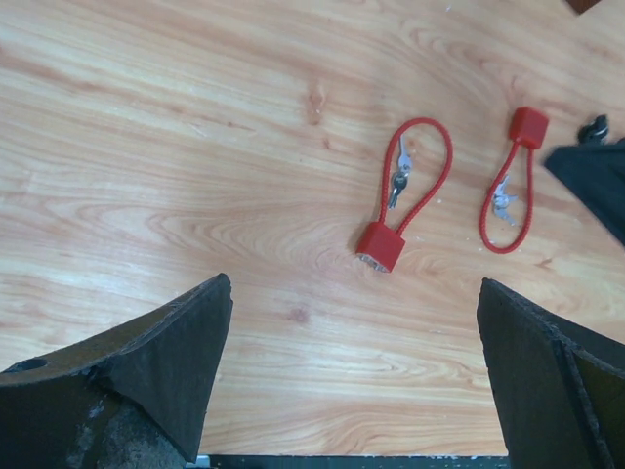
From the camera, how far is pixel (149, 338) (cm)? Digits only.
9.5

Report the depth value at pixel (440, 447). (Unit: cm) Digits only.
38.9

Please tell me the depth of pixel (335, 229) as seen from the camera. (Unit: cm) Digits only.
35.1

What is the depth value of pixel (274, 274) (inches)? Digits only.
13.4

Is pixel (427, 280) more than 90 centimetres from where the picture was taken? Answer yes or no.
no

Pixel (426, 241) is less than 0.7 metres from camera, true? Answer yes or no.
yes

